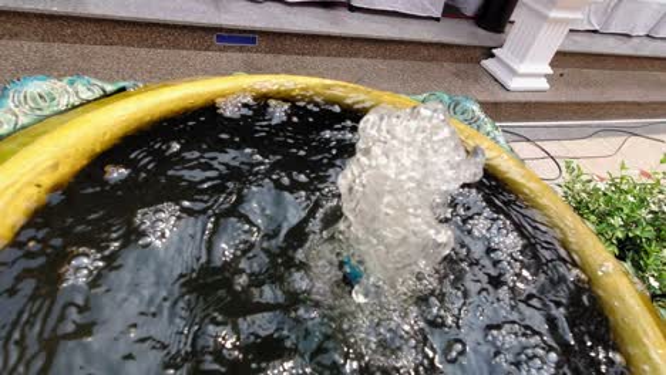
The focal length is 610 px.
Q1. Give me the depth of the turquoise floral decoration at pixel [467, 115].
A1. About 1081 mm.

